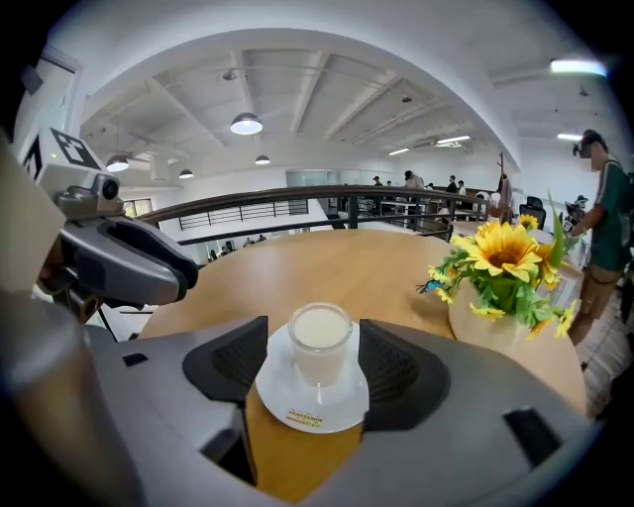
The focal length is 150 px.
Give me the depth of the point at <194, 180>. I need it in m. Around 4.97 meters.
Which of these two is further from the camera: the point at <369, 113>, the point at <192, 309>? The point at <369, 113>.
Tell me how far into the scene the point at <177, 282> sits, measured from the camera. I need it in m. Around 0.08 meters.
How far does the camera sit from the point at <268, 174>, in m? Around 5.76 meters.
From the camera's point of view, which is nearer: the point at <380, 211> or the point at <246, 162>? The point at <380, 211>.
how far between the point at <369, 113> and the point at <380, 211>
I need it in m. Around 3.13 meters.
